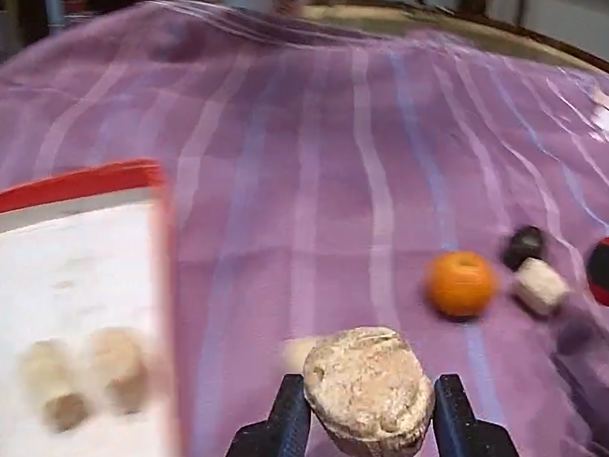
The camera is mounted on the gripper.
Question: Would the red-rimmed white tray at pixel (x=66, y=257) mostly fit inside a crop of the image's right half?
Answer: no

Question: Would you need to subtract from the red-rimmed white tray at pixel (x=66, y=257)'s x-coordinate to reach the centre's x?
Answer: no

